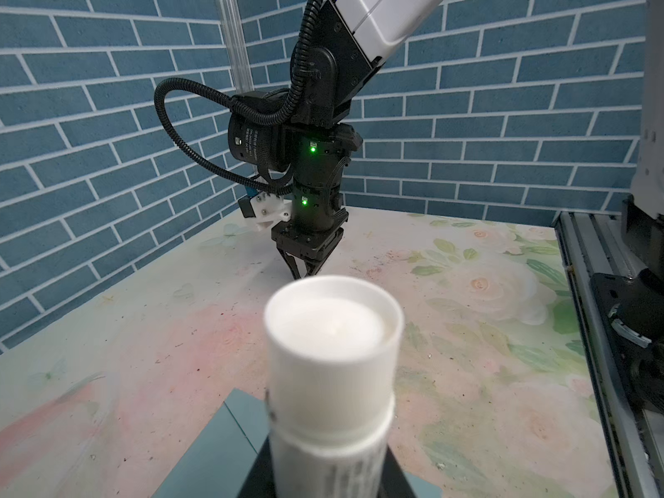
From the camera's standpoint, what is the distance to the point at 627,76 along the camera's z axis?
0.462 meters

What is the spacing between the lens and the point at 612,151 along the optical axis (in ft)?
1.654

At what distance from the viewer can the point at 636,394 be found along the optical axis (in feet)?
0.857

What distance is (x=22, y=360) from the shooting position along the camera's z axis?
0.371 meters

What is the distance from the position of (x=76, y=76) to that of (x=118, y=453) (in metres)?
0.523

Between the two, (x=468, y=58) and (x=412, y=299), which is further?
(x=468, y=58)

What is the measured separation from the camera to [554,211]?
22.83 inches

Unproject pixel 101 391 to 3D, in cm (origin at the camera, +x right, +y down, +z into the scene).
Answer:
(-28.3, 16.3, 31.9)

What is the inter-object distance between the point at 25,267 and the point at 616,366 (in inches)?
30.94

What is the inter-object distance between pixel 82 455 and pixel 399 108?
708mm

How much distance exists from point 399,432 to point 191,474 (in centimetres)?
19.6

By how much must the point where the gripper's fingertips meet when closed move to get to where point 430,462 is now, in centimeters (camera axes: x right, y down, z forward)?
(9.0, 11.6, 14.3)

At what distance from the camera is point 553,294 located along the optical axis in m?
0.391

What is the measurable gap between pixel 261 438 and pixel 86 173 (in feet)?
1.663

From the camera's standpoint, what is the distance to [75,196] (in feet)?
1.521

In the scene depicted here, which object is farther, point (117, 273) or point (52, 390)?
point (117, 273)

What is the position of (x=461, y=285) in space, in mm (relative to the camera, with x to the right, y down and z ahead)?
(193, 54, 422)

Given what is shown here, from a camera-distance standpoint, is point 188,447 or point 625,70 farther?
point 625,70

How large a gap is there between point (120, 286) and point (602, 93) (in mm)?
869

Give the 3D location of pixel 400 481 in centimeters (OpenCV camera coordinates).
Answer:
(1.6, 5.2, 6.3)

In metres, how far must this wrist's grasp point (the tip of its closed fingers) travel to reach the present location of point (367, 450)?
0.045

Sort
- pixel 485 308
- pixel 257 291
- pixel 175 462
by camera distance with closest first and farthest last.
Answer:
1. pixel 175 462
2. pixel 485 308
3. pixel 257 291

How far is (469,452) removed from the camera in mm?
237

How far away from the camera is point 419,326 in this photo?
0.361 m

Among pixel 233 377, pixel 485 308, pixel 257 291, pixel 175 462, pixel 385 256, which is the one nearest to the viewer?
pixel 175 462

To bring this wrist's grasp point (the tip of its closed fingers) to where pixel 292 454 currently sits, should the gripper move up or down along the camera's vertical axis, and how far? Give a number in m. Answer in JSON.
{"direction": "up", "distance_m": 0.021}

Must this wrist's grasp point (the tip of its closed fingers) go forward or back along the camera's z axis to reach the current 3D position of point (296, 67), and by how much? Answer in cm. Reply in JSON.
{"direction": "forward", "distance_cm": 14.0}
